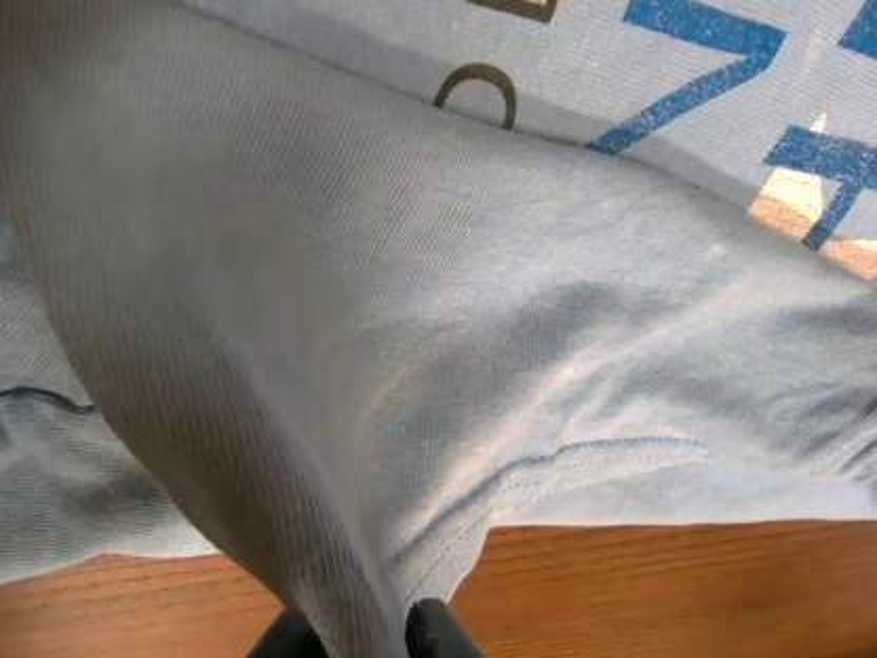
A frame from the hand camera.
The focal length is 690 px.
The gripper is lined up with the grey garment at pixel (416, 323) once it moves 0.8 cm to the right and 2.8 cm up.
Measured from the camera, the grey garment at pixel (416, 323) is 12.1 cm away.
